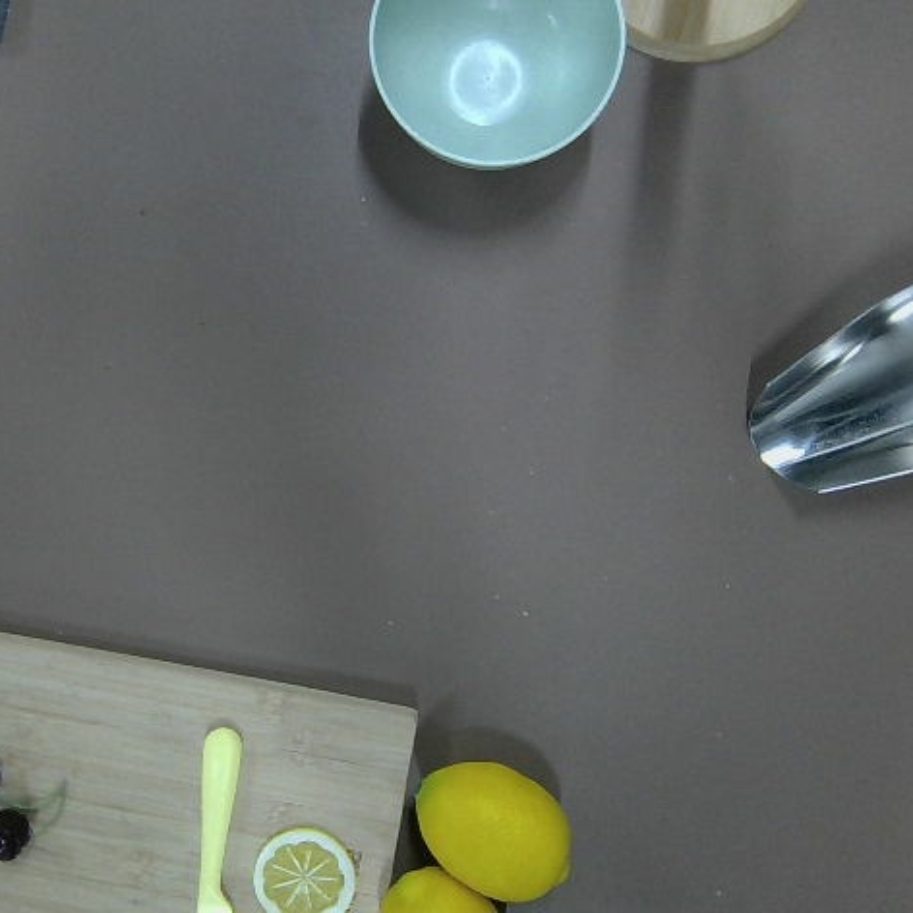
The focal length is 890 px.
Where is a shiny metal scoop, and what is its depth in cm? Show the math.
Pixel: (877, 405)
Edge pixels: (855, 320), (894, 476)
Size in the image = sqrt((894 - 855)^2 + (476 - 320)^2) = 161 px
True size ≈ 9.0 cm
Distance = focal length * true size / size in the image = 890 * 9.0 / 161 = 49.8 cm
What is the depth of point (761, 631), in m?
0.522
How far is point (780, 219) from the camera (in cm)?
51.9
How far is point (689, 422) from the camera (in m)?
0.523
